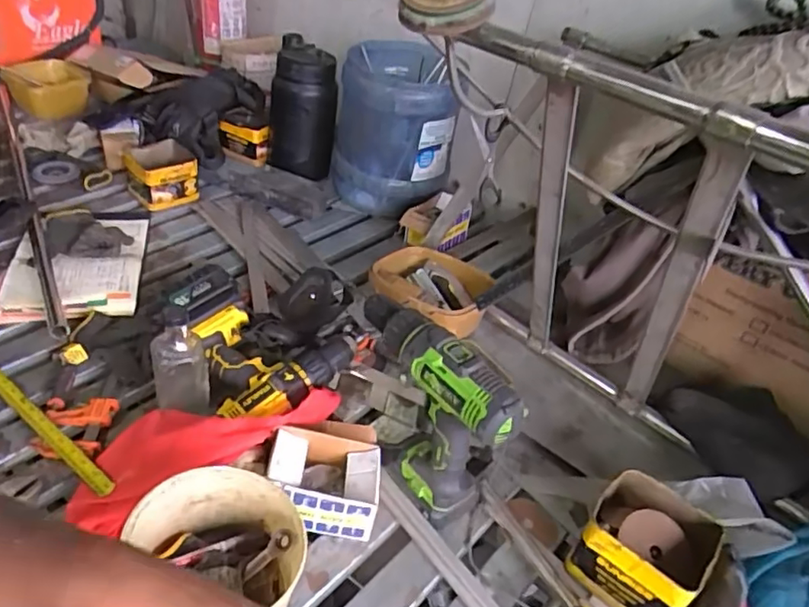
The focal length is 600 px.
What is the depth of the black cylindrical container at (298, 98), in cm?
128.6
